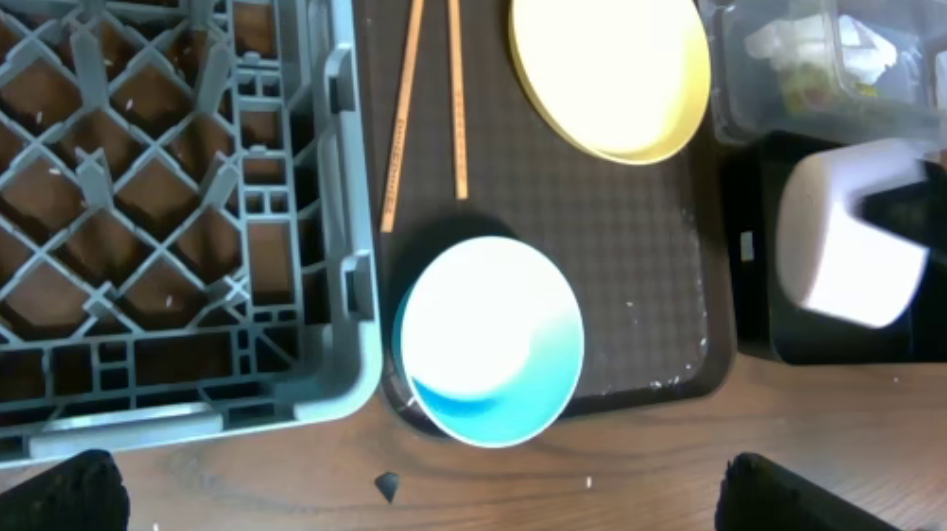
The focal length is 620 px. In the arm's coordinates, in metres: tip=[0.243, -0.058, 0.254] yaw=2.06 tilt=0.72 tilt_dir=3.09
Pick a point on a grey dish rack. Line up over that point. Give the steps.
Grey dish rack: pixel (6, 393)
Going straight down, the gripper lands at: (232, 406)
Error right in the image ≈ -0.094 m
Error up in the image ≈ 0.002 m
Image right, in the arm's axes = (cos(yaw), sin(yaw)) = (cos(2.06), sin(2.06)) = (-0.470, 0.883)
Image up, in the arm's axes = (-sin(yaw), cos(yaw)) = (-0.883, -0.470)
Move = error right × image right + error up × image up = -0.094 × (-0.470, 0.883) + 0.002 × (-0.883, -0.470) = (0.042, -0.084) m
New position = tip + move = (0.243, -0.058) + (0.042, -0.084) = (0.285, -0.142) m
Distance to move = √(0.042² + (-0.084)²) = 0.094 m
Already lined up (within 0.02 m)? 0.094 ≥ 0.02, so no
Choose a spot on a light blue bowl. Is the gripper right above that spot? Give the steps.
Light blue bowl: pixel (490, 329)
Going straight down, the gripper lands at: (232, 406)
Error right in the image ≈ 0.170 m
Error up in the image ≈ 0.040 m
Image right, in the arm's axes = (cos(yaw), sin(yaw)) = (cos(2.06), sin(2.06)) = (-0.470, 0.883)
Image up, in the arm's axes = (-sin(yaw), cos(yaw)) = (-0.883, -0.470)
Move = error right × image right + error up × image up = 0.170 × (-0.470, 0.883) + 0.040 × (-0.883, -0.470) = (-0.115, 0.131) m
New position = tip + move = (0.243, -0.058) + (-0.115, 0.131) = (0.128, 0.073) m
Distance to move = √((-0.115)² + 0.131²) = 0.174 m
Lined up (within 0.02 m)? 0.174 ≥ 0.02, so no
